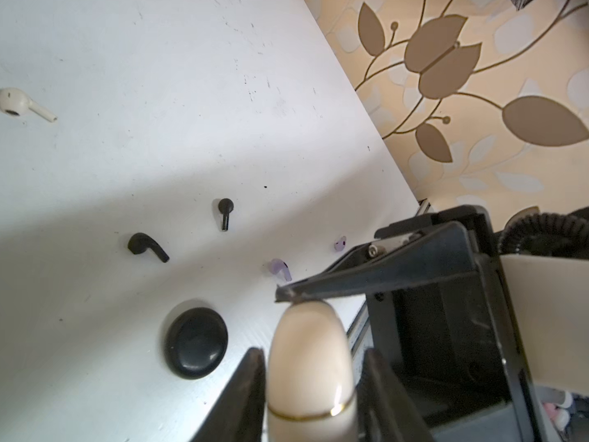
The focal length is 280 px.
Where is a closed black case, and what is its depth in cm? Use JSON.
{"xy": [197, 341], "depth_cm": 21.3}
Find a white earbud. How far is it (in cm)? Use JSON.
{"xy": [23, 104], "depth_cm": 20.2}
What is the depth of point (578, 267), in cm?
10.0
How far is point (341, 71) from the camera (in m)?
0.643
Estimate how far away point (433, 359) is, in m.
0.137
